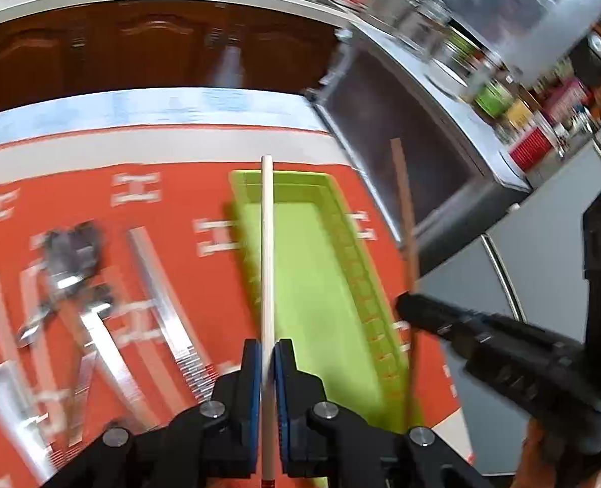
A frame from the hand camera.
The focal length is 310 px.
estimated 3D distance, the green tray seen at (314, 283) to the pale cream chopstick seen at (267, 253) ... 19.2 cm.
the point at (128, 370) distance to camera ... 20.8 cm.
the pale cream chopstick seen at (267, 253) z distance from camera ... 13.9 cm.
straight-line distance the point at (143, 352) to the point at (225, 139) ... 29.1 cm.
which farther the green tray seen at (314, 283) vs the point at (225, 139) ... The point at (225, 139).
camera depth of the point at (396, 110) ... 72.7 cm.
closer: the point at (143, 352) or the point at (490, 280) ... The point at (143, 352).
